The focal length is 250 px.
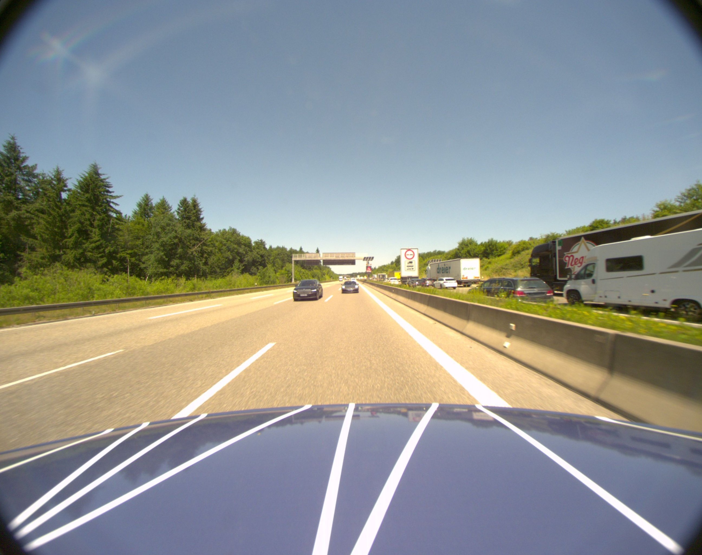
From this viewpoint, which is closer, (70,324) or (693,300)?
(693,300)

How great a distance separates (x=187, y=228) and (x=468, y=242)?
7450cm

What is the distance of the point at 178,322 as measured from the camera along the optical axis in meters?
10.8

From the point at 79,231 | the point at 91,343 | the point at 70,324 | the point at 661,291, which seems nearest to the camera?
the point at 91,343

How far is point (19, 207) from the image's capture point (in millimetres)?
41355

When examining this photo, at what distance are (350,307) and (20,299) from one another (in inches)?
809

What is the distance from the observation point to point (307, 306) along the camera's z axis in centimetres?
1577

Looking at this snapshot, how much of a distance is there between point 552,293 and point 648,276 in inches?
106

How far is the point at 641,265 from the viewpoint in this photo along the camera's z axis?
8.78m

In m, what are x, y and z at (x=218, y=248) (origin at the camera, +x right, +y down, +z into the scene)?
(-42.45, -10.09, 78.51)

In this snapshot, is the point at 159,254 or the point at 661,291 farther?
the point at 159,254

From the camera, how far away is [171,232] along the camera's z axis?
61.3 m

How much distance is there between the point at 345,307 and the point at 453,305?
310 inches

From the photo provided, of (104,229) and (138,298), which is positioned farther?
(104,229)

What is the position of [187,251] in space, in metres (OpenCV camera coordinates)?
(-38.30, -6.59, 57.22)

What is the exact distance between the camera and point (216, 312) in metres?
14.2

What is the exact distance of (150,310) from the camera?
53.2ft

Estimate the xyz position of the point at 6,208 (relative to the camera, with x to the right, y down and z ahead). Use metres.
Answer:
(-54.15, -11.19, 38.57)

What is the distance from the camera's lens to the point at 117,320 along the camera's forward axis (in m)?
12.1

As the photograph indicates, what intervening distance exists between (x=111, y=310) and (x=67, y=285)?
8.33 metres

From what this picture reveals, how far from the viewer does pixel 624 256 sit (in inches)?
366

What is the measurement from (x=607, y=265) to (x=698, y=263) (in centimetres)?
241

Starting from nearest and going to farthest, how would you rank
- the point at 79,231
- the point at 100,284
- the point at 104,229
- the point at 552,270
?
the point at 552,270 → the point at 100,284 → the point at 79,231 → the point at 104,229
